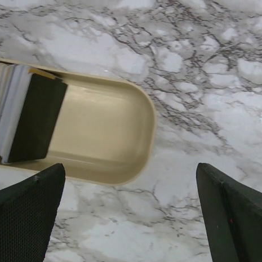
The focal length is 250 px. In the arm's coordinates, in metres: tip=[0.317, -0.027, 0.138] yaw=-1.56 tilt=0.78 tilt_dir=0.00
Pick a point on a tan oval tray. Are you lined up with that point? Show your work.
Tan oval tray: at (99, 141)
Where the gripper would land if it went straight down: (133, 144)
Error right in the image: about -0.038 m
Error up in the image: about 0.003 m
Image right, in the arm's axes = (cos(yaw), sin(yaw)) = (cos(-1.56), sin(-1.56)) = (0.011, -1.000)
Image up, in the arm's axes = (-sin(yaw), cos(yaw)) = (1.000, 0.011)
Move = error right * image right + error up * image up = -0.038 * (0.011, -1.000) + 0.003 * (1.000, 0.011) = (0.003, 0.038) m
Target = tip + move = (0.317, -0.027) + (0.003, 0.038) = (0.320, 0.011) m
Length of the move = sqrt(0.003^2 + 0.038^2) = 0.038 m
Lined up (within 0.02 m)? 0.038 >= 0.02, so no
